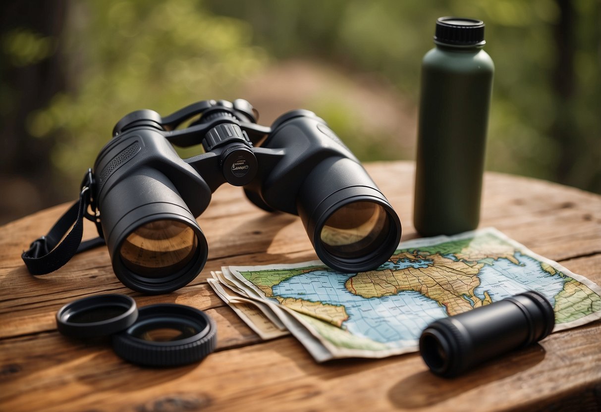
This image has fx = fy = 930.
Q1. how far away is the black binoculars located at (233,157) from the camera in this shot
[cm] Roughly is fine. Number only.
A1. 62

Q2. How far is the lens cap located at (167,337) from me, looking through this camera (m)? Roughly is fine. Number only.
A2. 0.53

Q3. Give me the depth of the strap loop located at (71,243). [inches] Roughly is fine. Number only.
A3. 24

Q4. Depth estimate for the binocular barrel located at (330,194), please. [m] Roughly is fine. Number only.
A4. 0.60

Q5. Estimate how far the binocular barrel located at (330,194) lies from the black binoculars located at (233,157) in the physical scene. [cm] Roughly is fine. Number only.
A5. 7

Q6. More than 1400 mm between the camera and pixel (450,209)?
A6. No.

